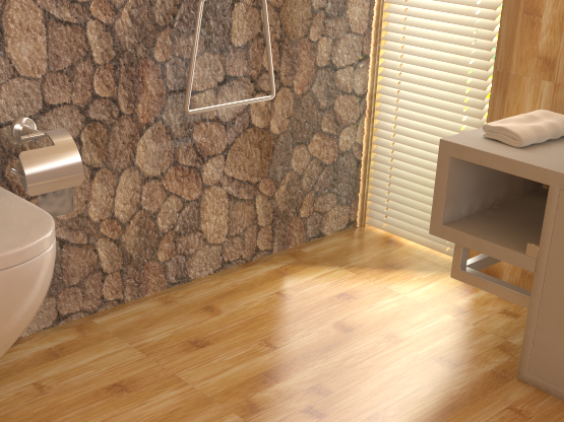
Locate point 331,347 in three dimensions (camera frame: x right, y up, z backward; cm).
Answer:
(14, -37, -245)

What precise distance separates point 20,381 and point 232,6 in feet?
3.88

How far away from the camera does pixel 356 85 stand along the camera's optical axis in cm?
305

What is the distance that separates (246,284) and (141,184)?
1.64 ft

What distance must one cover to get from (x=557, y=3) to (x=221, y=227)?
1170mm

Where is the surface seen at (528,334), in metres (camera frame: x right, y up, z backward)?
(0.62, -0.31, -2.28)

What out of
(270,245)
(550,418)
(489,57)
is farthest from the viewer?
(270,245)

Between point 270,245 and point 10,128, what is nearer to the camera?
point 10,128

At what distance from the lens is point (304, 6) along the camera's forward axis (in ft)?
9.12

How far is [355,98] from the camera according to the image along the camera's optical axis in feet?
10.1

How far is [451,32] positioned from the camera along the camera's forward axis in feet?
9.34

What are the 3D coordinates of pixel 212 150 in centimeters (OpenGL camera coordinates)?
(-21, 18, -268)

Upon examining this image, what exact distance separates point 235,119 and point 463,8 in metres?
0.79

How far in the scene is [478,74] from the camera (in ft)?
9.26

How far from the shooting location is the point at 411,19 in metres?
2.98

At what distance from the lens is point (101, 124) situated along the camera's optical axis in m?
2.38

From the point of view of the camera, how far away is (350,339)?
250 cm

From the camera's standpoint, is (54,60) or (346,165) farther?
(346,165)

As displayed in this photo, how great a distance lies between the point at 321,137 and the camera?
3.00 metres

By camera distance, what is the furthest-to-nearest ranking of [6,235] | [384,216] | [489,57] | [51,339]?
1. [384,216]
2. [489,57]
3. [51,339]
4. [6,235]

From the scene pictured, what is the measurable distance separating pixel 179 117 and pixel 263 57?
1.13 feet

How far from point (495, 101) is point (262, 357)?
3.58 ft
